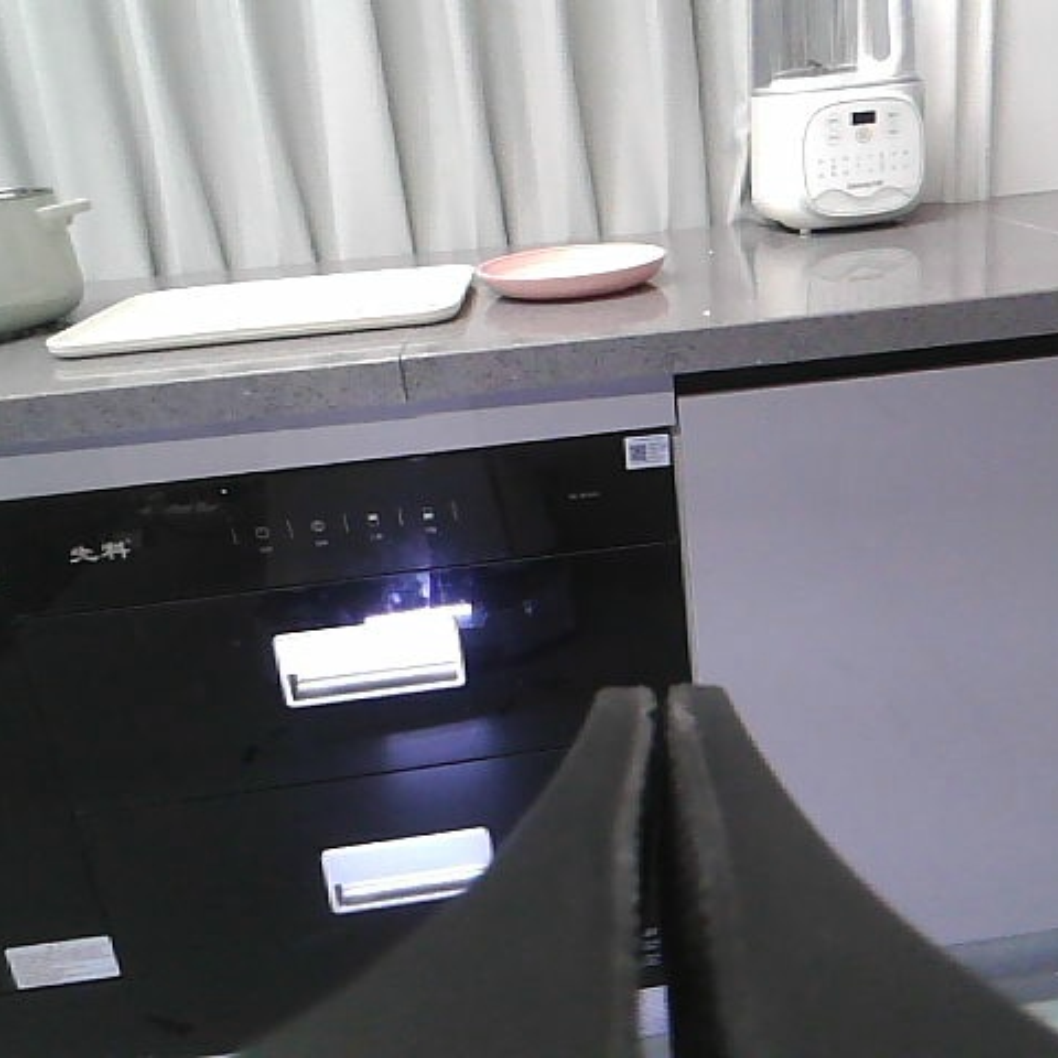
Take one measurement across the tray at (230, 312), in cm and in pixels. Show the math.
Physical span ≈ 38.5 cm
Opposite edges: (67, 328), (467, 289)
Apparent span = √((467 − 67)² + (328 − 289)²) = 402 px
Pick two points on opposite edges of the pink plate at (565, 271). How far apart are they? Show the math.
Physical span ≈ 18.4 cm
Opposite edges: (479, 277), (659, 266)
Apparent span = √((659 − 479)² + (277 − 266)²) = 180 px
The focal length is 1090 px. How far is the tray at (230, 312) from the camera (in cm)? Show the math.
Depth = focal length × physical span ÷ apparent span = 1090 × 38.5 ÷ 402 = 104.4 cm
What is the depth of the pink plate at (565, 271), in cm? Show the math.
Depth = focal length × physical span ÷ apparent span = 1090 × 18.4 ÷ 180 = 111.4 cm
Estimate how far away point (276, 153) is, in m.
1.438
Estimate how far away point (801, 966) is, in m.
0.068
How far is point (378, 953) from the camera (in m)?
1.148
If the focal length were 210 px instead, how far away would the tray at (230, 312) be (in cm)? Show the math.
Depth = focal length × physical span ÷ apparent span = 210 × 38.5 ÷ 402 = 20.1 cm
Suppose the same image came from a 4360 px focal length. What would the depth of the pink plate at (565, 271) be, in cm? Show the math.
Depth = focal length × physical span ÷ apparent span = 4360 × 18.4 ÷ 180 = 445.7 cm
